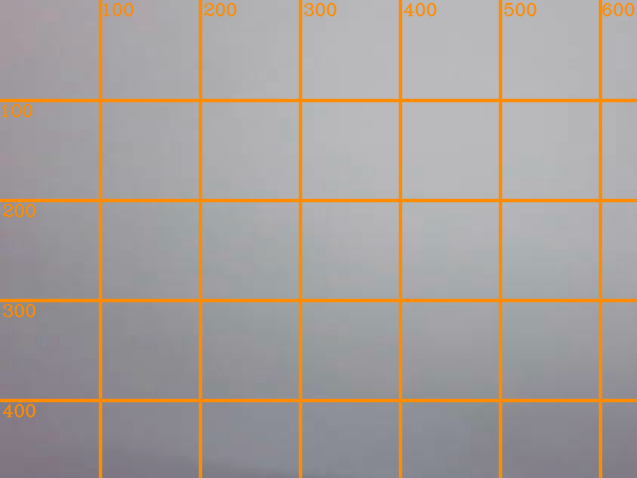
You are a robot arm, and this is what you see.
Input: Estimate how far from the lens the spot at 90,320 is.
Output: approx. 86.6cm
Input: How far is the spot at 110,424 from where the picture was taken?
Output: approx. 94.1cm
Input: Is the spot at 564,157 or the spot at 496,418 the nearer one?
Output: the spot at 564,157
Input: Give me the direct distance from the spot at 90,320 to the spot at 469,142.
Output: approx. 50.3cm
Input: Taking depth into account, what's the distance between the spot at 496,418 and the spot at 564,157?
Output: approx. 36.5cm
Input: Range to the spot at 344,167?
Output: approx. 74.3cm
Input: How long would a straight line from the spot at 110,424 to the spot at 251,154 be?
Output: approx. 43.7cm
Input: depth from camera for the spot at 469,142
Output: approx. 71.7cm
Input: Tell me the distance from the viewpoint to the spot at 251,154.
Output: approx. 74.7cm
